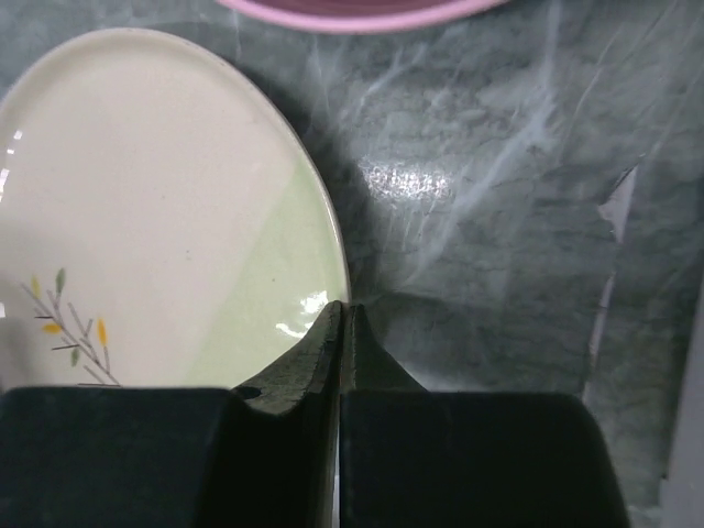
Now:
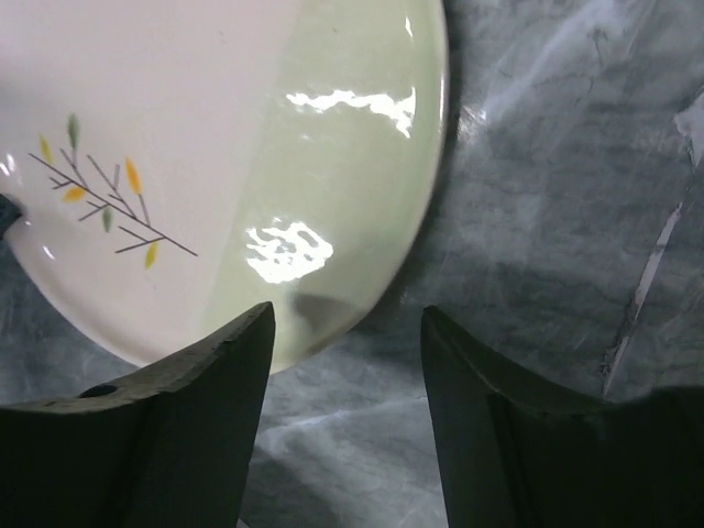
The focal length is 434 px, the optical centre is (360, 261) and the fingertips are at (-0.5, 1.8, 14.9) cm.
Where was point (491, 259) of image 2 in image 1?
[471, 324]
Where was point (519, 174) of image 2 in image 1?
[487, 255]
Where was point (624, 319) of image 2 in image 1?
[584, 367]
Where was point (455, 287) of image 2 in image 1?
[444, 350]
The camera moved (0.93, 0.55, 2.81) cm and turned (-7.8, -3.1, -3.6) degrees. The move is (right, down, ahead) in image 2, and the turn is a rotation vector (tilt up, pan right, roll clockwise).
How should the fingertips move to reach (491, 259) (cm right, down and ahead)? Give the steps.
Same point in image 1: (471, 324)
Lens distortion: small
Without the rotation = (471, 324) rotated by (7.8, 3.1, 3.6) degrees = (493, 273)
Disparity in y = 273 - 259 = 14 px
Pixels from centre = 273 - 261 = 12 px
Depth = (focal length * move down - pixels from centre * move ahead) / disparity = (434 * 0.55 - 12 * 2.81) / 14 = (238.7 - 33.72) / 14 = 204.98 / 14 = 14.6 cm
Right of the camera = (x - centre x) * depth / focal length = (491 - 360) * 14.6 / 434 = 4.4 cm
Down from the camera = (y - centre y) * depth / focal length = (259 - 261) * 14.6 / 434 = -0.1 cm
Offset = (right, down, depth) - fingertips = (4.4, -0.1, 14.6) - (-0.5, 1.8, 14.9) = (4.9, -1.9, -0.3) cm
Between the fingers? maybe
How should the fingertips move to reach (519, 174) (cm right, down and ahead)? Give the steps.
Same point in image 1: (487, 255)
Lens distortion: small
Without the rotation = (487, 255) rotated by (7.8, 3.1, 3.6) degrees = (516, 204)
Disparity in y = 204 - 174 = 30 px
Pixels from centre = 204 - 261 = -57 px
Depth = (focal length * move down - pixels from centre * move ahead) / disparity = (434 * 0.55 - (-57) * 2.81) / 30 = (238.7 - (-160.17)) / 30 = 398.87 / 30 = 13.3 cm
Right of the camera = (x - centre x) * depth / focal length = (519 - 360) * 13.3 / 434 = 4.9 cm
Down from the camera = (y - centre y) * depth / focal length = (174 - 261) * 13.3 / 434 = -2.7 cm
Offset = (right, down, depth) - fingertips = (4.9, -2.7, 13.3) - (-0.5, 1.8, 14.9) = (5.4, -4.5, -1.6) cm
Between the fingers? no
